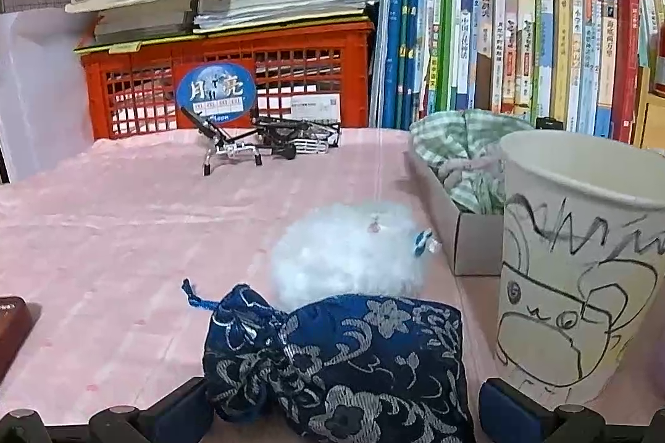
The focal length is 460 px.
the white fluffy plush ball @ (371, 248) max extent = 0.071 m
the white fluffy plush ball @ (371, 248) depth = 0.180 m
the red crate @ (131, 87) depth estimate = 0.526 m
